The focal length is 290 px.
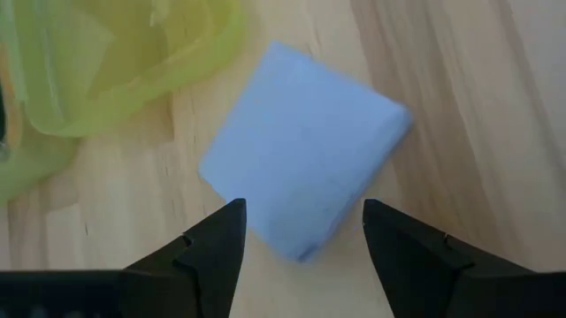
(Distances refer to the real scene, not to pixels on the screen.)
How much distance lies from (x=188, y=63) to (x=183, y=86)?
0.047 feet

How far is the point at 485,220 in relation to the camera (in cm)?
10.9

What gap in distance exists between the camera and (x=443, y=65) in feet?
0.385

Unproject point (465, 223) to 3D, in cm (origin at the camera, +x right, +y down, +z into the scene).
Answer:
(7.3, 2.4, 11.2)

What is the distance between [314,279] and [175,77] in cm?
13.2

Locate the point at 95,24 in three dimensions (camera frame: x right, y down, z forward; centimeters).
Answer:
(-13.2, -9.9, 20.5)

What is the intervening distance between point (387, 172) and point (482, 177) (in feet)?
0.113

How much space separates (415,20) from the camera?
122mm

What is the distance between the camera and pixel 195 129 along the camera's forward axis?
6.46 inches

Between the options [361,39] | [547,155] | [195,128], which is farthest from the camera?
[195,128]

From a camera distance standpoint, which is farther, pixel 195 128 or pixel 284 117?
pixel 195 128

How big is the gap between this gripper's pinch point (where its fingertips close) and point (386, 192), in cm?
3.9

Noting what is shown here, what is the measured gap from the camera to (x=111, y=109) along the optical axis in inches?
6.77

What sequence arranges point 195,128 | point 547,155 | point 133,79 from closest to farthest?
point 547,155
point 195,128
point 133,79

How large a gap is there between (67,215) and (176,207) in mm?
97

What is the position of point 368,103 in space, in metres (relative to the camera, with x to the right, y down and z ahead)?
(0.037, -0.024, 0.118)

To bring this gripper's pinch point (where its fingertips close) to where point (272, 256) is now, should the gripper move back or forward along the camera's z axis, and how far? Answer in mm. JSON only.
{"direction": "forward", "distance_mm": 35}

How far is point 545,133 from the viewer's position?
0.103 m

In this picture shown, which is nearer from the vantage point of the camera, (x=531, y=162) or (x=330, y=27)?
(x=531, y=162)

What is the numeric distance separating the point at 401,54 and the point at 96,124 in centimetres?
17.5

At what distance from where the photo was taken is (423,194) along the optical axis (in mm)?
118

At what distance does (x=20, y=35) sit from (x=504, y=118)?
26.5cm

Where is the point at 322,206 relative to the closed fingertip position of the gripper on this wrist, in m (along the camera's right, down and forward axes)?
(0.008, 0.001, 0.015)

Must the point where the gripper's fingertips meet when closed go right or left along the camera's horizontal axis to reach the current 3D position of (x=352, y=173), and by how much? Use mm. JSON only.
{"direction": "right", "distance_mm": 20}

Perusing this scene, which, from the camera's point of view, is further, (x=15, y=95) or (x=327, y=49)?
(x=15, y=95)

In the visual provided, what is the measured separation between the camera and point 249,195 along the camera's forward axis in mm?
141

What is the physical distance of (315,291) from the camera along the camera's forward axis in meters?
0.135
